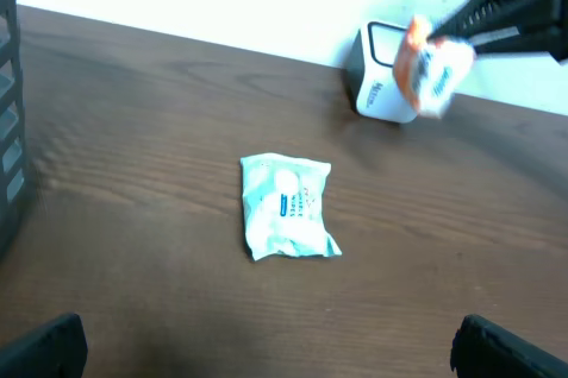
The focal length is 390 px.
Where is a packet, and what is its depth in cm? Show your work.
Position in the image: (284, 180)
Opposite edges: (244, 209), (320, 203)
Span in pixels = √((320 − 244)² + (209 − 203)²) = 76 px
Real span ≈ 6.2 cm
Depth = focal length × real span ÷ span in pixels = 390 × 6.2 ÷ 76 = 31.8 cm
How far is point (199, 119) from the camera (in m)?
0.409
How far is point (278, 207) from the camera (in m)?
0.303
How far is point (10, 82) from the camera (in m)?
0.198
